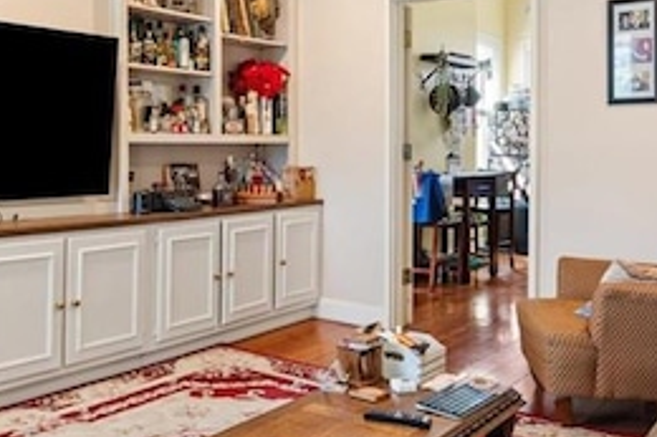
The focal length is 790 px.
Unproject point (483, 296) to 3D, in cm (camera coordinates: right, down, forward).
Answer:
(121, 60, 641)

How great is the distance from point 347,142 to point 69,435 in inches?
109

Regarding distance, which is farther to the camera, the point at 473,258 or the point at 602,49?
the point at 473,258

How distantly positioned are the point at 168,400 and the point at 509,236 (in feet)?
17.8

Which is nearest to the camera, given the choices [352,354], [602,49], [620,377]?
[352,354]

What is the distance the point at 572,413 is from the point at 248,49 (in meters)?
3.11

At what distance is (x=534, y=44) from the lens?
4470mm

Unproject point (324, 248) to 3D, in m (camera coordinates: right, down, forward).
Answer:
(-0.04, 0.20, 5.40)

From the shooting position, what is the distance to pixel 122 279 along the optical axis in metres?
3.94

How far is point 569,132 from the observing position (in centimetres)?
444

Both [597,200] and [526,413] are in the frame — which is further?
[597,200]

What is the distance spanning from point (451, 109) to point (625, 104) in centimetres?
373

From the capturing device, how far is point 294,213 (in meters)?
5.13

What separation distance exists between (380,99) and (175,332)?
1.98 m

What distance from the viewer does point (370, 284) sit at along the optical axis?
206 inches

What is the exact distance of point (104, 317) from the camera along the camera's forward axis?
3.87m

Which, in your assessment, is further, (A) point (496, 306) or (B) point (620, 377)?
(A) point (496, 306)

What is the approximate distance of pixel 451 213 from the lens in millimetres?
7082

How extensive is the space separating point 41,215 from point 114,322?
0.65 m

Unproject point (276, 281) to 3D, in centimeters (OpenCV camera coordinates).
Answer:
(-34, 39, 504)

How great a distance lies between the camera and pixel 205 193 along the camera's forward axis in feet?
16.6

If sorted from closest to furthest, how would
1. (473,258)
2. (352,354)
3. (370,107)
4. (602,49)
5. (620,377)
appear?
(352,354), (620,377), (602,49), (370,107), (473,258)

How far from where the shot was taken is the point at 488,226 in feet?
24.9
